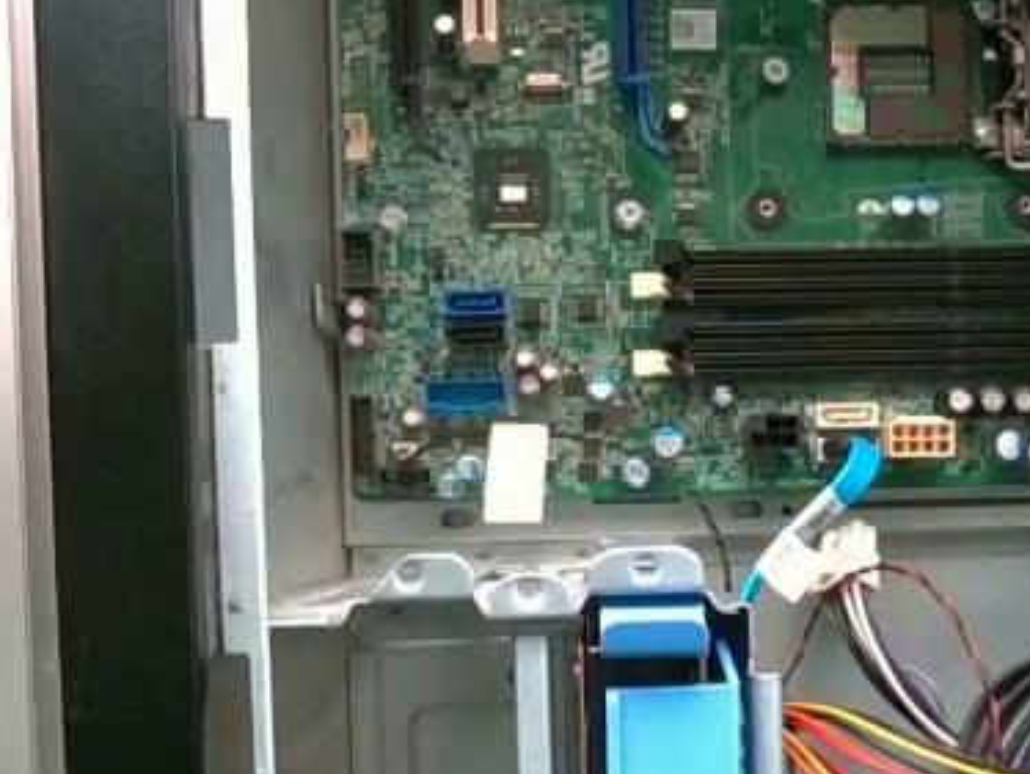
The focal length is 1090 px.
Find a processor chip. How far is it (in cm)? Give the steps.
Location: (899, 56)
Endpoints: (900, 6), (900, 147)
Span in pixels = 147 - 6 = 141 px
True span: about 4.0 cm
Depth = focal length * true span / span in pixels = 1090 * 4.0 / 141 = 30.9 cm
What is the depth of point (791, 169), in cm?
30.7
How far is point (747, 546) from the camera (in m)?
0.318
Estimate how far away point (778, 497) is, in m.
0.317
